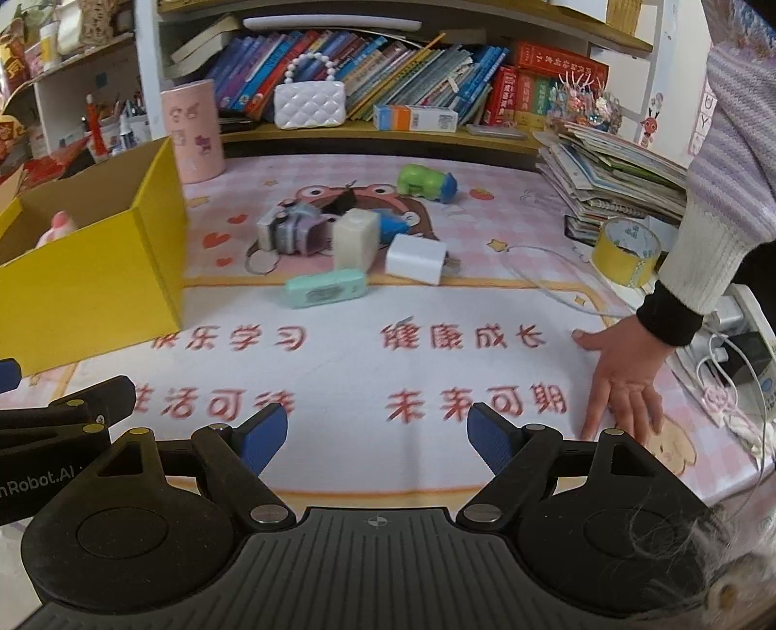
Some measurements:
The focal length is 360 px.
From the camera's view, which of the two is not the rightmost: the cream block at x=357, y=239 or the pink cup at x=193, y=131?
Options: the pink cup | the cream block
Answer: the pink cup
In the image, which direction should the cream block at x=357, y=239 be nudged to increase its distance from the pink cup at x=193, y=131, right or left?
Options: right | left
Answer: right
